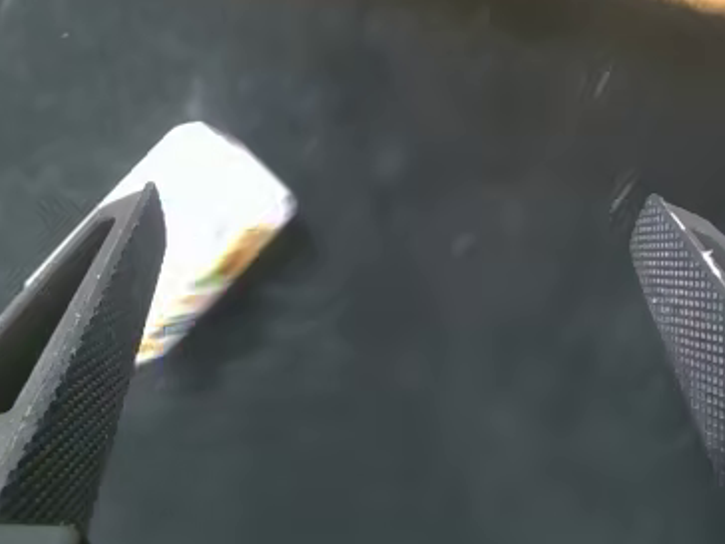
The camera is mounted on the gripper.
<question>Length of the straight line joining the spot at pixel (403, 226) and the carton near (206, 230)?</question>
<answer>~70 millimetres</answer>
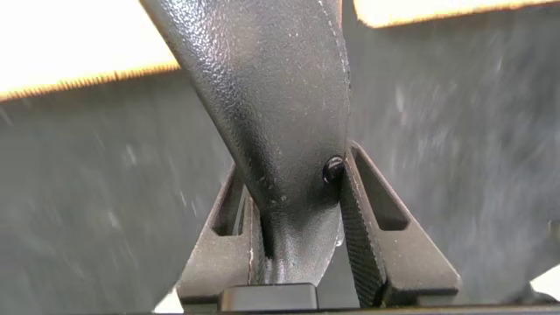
<question>Length of the straight line joining the case near (272, 104) and the spot at pixel (472, 141)?</question>
<answer>~383 millimetres</answer>
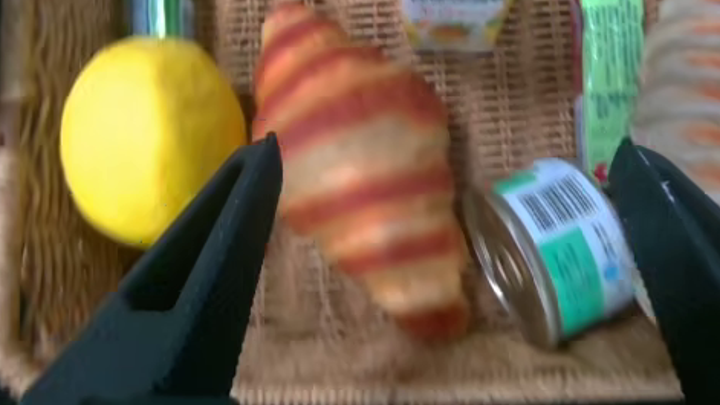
<question>Length of the straight line joining the croissant near (366, 162) and the spot at pixel (661, 84)?</question>
<answer>~113 millimetres</answer>
